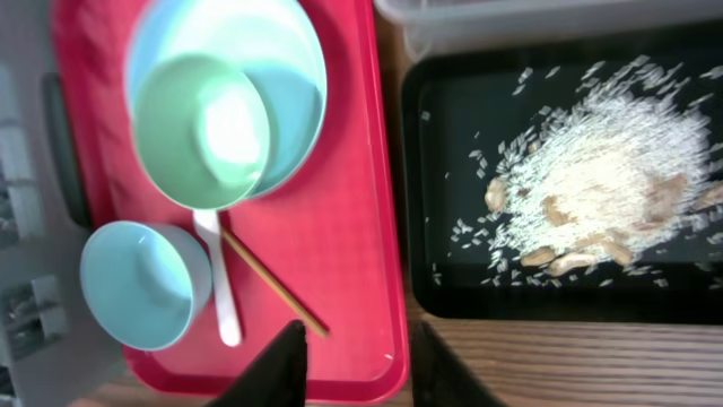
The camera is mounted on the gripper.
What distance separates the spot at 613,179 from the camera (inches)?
I'd estimate 10.3 in.
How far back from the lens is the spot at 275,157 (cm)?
The depth is 29.4 cm.
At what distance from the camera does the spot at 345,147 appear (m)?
Depth: 0.306 m.
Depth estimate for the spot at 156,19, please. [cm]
31.1 cm.
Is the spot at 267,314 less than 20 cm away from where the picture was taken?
no
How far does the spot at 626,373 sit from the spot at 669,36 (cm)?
Straight line: 24.7 cm.
